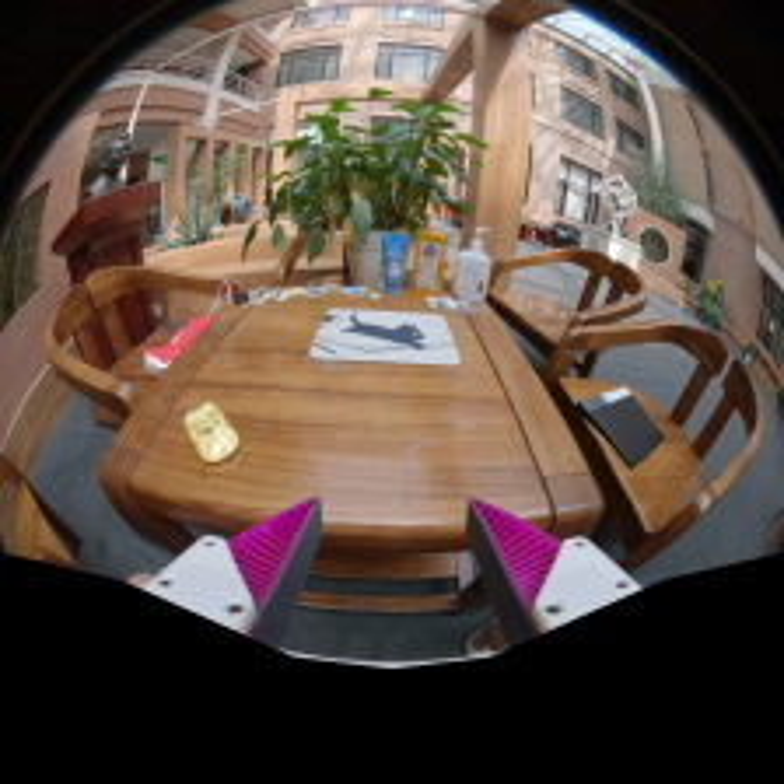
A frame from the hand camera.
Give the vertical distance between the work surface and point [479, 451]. 0.0 cm
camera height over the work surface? 27.3 cm
